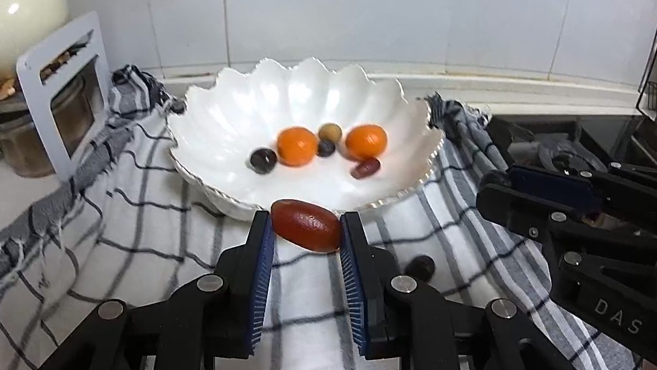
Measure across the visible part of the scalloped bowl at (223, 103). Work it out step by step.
Physical span ≈ 26.9 cm
Opposite edges: (174, 144), (433, 129)
Span in pixels = √((433 - 174)² + (144 - 129)²) = 259 px
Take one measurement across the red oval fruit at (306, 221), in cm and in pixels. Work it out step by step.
Physical span ≈ 1.7 cm
Opposite edges: (299, 246), (312, 204)
Span in pixels = √((312 - 299)² + (246 - 204)²) = 44 px
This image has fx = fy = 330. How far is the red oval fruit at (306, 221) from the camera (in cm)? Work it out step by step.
Depth = focal length × physical span / span in pixels = 330 × 1.7 / 44 = 12.8 cm
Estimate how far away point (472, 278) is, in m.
0.252
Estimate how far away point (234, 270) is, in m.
0.085
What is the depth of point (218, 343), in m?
0.063
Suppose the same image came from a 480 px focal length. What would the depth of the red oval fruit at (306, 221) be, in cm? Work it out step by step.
Depth = focal length × physical span / span in pixels = 480 × 1.7 / 44 = 18.5 cm
